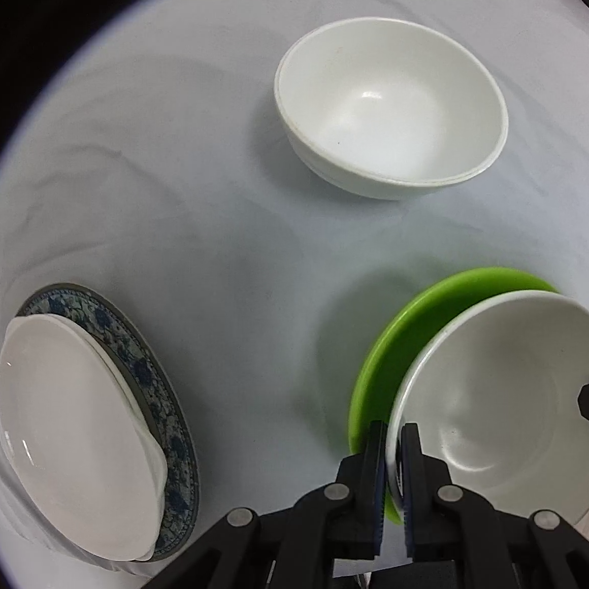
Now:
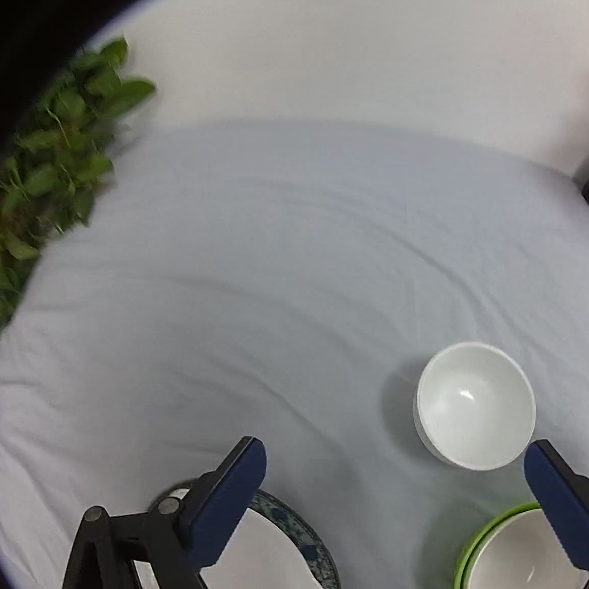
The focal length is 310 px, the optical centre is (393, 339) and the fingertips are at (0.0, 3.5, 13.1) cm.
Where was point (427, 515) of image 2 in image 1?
[323, 291]
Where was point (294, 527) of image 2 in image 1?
[119, 334]
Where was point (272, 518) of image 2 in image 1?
[94, 324]
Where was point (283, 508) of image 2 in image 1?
[104, 307]
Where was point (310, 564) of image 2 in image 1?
[147, 393]
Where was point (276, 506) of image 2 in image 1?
[96, 305]
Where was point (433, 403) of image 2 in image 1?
[329, 118]
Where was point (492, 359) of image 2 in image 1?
[424, 45]
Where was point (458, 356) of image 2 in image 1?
[362, 44]
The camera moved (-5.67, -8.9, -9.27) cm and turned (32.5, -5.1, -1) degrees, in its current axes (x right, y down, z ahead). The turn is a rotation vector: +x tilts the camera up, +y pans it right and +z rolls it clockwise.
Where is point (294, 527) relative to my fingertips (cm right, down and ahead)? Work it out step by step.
In image 1: (119, 334)
Lens distortion: too large to triangulate
Estimated depth ≈ 20.3 cm
Right of the camera ≈ -7.8 cm
Down from the camera ≈ 14.8 cm
Offset = (right, down, depth) − fingertips = (-7.8, 14.8, 20.3) − (0.0, 3.5, 13.1) = (-7.8, 11.3, 7.2) cm
Is that point where the fingertips would close? no
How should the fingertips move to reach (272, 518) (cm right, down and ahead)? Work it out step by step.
In image 1: (94, 324)
Lens distortion: too large to triangulate
Estimated depth ≈ 20.5 cm
Right of the camera ≈ -9.7 cm
Down from the camera ≈ 14.4 cm
Offset = (right, down, depth) − fingertips = (-9.7, 14.4, 20.5) − (0.0, 3.5, 13.1) = (-9.7, 10.9, 7.4) cm
Is that point where the fingertips would close? no
